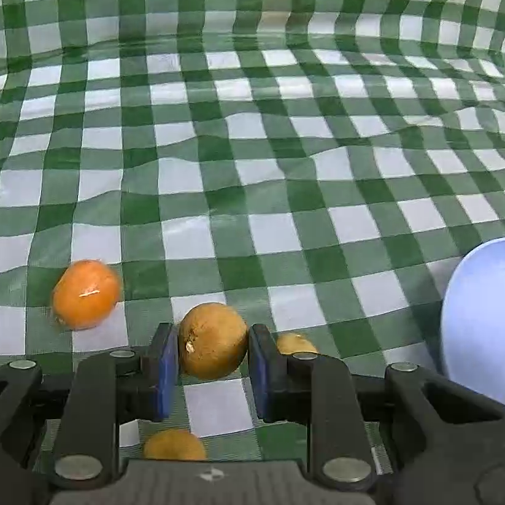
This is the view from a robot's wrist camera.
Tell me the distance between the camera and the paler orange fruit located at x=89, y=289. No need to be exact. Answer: 25 cm
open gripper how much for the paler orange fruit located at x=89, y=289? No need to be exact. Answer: 3 cm
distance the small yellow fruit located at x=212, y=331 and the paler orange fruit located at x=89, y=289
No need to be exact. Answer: 12 cm
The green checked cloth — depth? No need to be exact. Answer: 46 cm
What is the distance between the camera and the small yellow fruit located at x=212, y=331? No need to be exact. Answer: 14 cm
